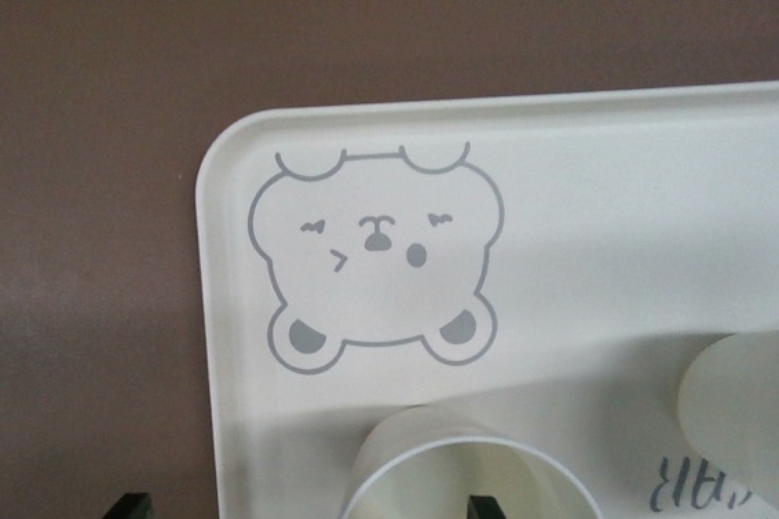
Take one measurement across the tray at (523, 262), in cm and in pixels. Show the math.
Real size ≈ 19.8 cm
Edges: (210, 374), (690, 360)
Size in the image = √((690 - 210)² + (374 - 360)²) = 480 px
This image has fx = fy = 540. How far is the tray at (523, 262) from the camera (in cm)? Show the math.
Distance = focal length × real size / size in the image = 540 × 19.8 / 480 = 22.3 cm
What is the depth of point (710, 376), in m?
0.201
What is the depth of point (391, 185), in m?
0.216
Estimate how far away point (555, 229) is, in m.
0.217
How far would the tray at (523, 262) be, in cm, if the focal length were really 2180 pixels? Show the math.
Distance = focal length × real size / size in the image = 2180 × 19.8 / 480 = 89.9 cm
